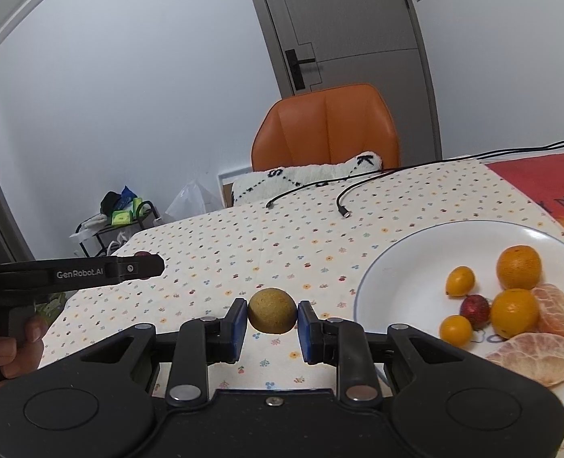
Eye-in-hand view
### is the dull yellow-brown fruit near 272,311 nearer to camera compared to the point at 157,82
Yes

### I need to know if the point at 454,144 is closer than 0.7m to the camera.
No

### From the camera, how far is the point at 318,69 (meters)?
1.486m from the camera.

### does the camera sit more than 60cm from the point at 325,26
Yes

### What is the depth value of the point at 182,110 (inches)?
64.2in or so.

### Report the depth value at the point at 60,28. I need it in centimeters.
The point at 60,28 sits about 131.9cm away.

